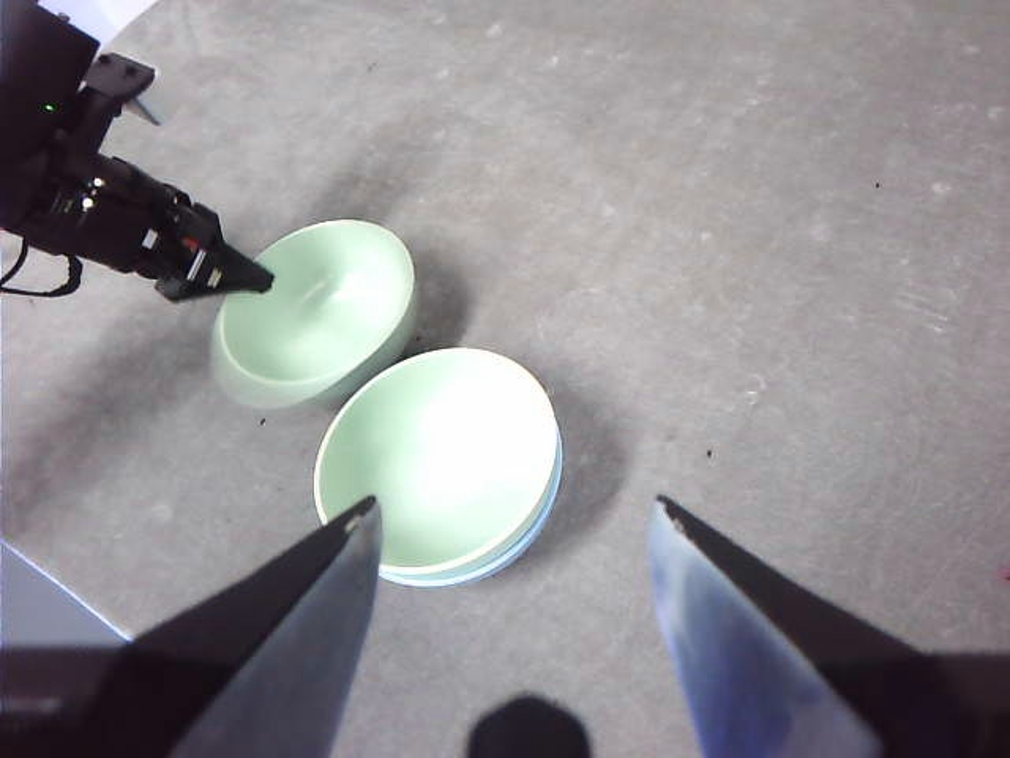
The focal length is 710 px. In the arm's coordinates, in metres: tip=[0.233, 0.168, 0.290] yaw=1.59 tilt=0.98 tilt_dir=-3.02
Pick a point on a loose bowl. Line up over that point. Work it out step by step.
Loose bowl: at (316, 333)
Going straight down, the gripper lands at: (592, 736)
Error right in the picture: about -0.190 m
Error up in the picture: about 0.268 m
Picture right, in the arm's axes = (cos(yaw), sin(yaw)) = (cos(1.59), sin(1.59)) = (-0.019, 1.000)
Picture up, in the arm's axes = (-sin(yaw), cos(yaw)) = (-1.000, -0.019)
Move = error right * picture right + error up * picture up = -0.190 * (-0.019, 1.000) + 0.268 * (-1.000, -0.019) = (-0.264, -0.195) m
Goal = tip + move = (0.233, 0.168) + (-0.264, -0.195) = (-0.031, -0.027) m
Length of the move = sqrt((-0.264)^2 + (-0.195)^2) = 0.328 m
Lined up before the move (within 0.02 m)? 0.328 >= 0.02, so no
